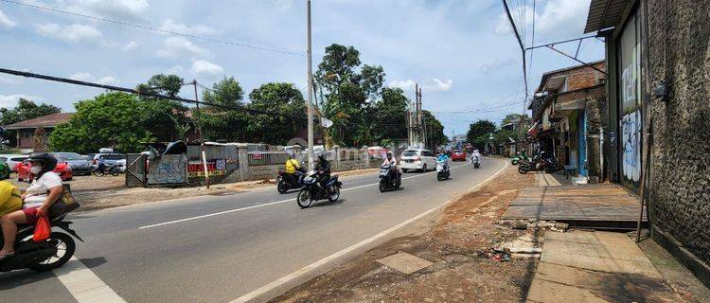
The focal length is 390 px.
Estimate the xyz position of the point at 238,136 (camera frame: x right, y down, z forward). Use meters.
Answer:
(-13.26, -1.66, 44.31)

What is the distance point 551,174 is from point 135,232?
755 inches

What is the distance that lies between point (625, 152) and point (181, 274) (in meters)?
10.6

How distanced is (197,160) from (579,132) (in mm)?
18046

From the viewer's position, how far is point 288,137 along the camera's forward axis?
4591 cm

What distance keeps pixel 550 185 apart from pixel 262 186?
498 inches

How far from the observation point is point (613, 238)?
5.89 m

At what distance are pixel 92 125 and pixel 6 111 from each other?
99.0 feet

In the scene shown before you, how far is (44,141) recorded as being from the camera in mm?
41938

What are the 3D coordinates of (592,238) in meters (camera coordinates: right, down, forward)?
(3.59, 1.31, 5.91)

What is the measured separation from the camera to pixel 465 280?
4363 millimetres

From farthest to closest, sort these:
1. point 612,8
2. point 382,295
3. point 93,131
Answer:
point 93,131
point 612,8
point 382,295

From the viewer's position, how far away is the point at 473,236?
255 inches

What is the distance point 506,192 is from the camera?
497 inches

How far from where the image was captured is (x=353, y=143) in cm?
5028

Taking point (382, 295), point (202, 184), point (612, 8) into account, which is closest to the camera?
point (382, 295)

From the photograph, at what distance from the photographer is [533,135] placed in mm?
31938

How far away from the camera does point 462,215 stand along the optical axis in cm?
864

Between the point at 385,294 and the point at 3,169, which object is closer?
the point at 385,294

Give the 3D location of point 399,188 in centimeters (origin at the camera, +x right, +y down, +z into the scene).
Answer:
(174, 145, 1515)

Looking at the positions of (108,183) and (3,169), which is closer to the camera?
(3,169)

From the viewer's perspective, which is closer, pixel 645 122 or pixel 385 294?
pixel 385 294

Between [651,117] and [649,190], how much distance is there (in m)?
1.14
